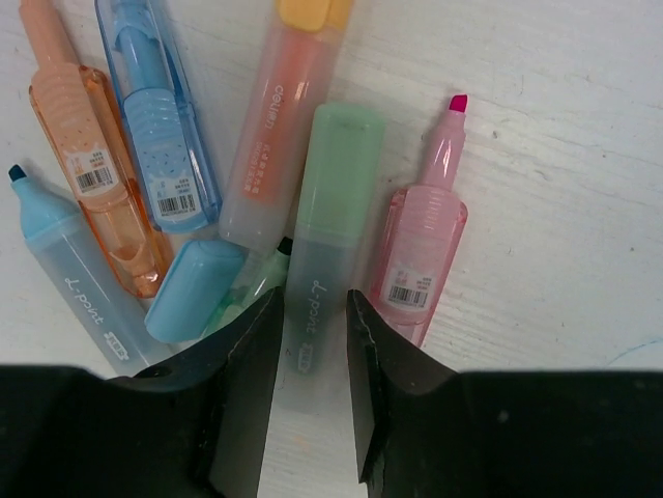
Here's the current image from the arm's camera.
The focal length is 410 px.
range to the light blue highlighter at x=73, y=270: 0.156 metres
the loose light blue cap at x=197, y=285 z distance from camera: 0.147 metres
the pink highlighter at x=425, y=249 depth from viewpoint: 0.143 metres
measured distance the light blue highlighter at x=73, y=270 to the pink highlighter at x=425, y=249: 0.134 metres
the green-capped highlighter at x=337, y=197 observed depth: 0.138 metres
